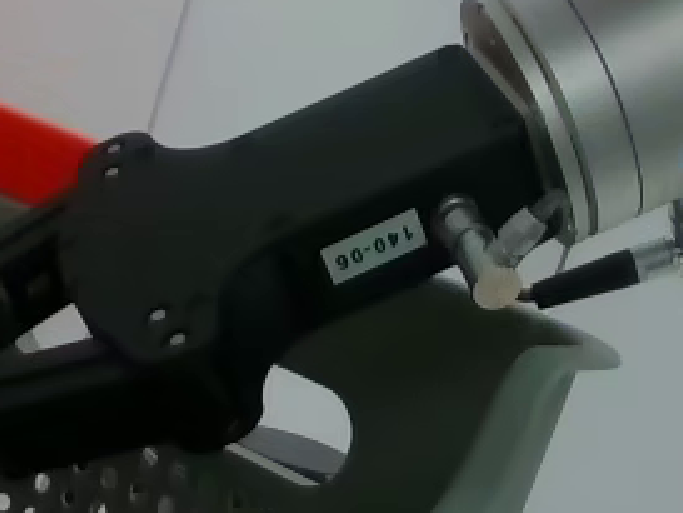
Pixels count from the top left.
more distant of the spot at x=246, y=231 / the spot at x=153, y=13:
the spot at x=153, y=13
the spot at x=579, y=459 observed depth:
34.0 inches
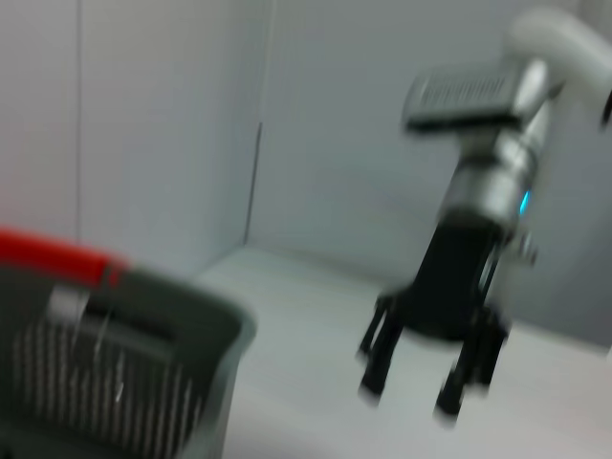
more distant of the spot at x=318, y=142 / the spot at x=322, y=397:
the spot at x=318, y=142
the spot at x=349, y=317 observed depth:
30.0 inches
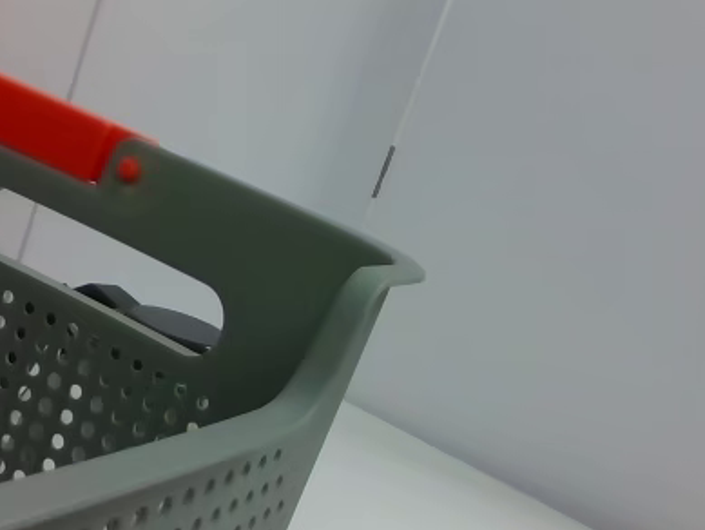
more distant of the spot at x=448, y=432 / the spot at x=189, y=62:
the spot at x=448, y=432
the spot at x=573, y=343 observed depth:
32.3 inches
